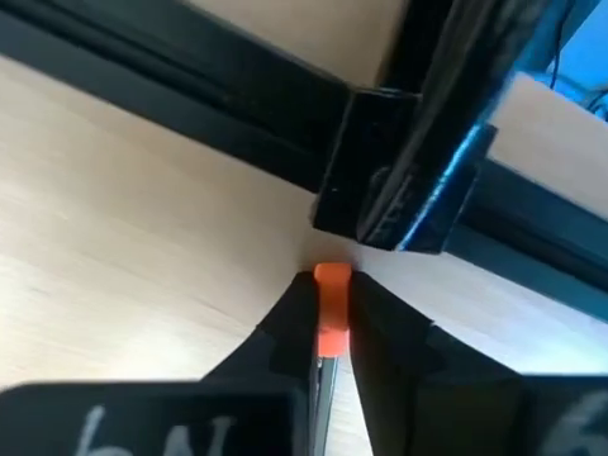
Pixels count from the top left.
I'm wondering how far the spot at pixel x=370, y=189 is from the spot at pixel x=342, y=196. Answer in metres.
Answer:
0.005
I'm wondering how far the spot at pixel x=205, y=433 is from the spot at pixel x=43, y=90. Answer in metres.
Answer:
0.077
I'm wondering how far the spot at pixel x=84, y=227 is from the spot at pixel x=172, y=269. Answer in metres.
Answer:
0.022
